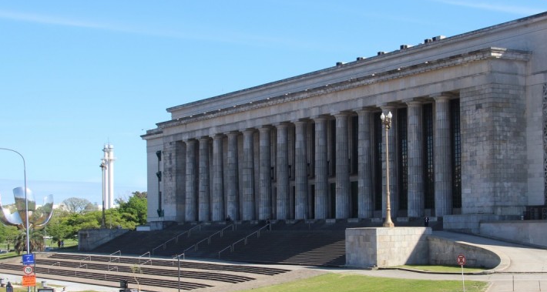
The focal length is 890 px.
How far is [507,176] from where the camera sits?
2429 inches

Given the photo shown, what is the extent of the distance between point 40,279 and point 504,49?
138ft

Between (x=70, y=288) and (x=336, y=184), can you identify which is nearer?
(x=70, y=288)

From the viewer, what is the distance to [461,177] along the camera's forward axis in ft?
213

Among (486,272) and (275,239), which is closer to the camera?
(486,272)

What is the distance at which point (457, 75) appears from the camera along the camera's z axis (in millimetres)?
63936

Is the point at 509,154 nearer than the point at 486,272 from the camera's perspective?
No

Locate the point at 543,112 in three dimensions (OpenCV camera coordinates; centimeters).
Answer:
(1871, -230, 6133)

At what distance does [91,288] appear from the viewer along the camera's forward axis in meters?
64.0

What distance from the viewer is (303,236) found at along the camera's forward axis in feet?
227

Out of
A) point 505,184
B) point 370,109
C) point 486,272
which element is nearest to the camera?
point 486,272

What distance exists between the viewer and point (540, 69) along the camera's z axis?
6183 centimetres

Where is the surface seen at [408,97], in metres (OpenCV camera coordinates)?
(10.41, -3.74, 68.16)

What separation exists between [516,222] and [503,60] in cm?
1186

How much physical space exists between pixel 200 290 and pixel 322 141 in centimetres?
2729

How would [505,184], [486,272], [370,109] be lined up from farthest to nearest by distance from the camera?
1. [370,109]
2. [505,184]
3. [486,272]

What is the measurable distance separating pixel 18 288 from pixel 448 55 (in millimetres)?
37867

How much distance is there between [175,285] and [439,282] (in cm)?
2155

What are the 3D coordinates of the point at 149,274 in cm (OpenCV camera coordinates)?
(-934, 972, 6696)

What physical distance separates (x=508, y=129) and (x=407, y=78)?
9777 mm

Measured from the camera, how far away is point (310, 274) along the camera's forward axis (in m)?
54.3

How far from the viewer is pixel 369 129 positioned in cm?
7323

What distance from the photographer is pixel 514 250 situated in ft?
174
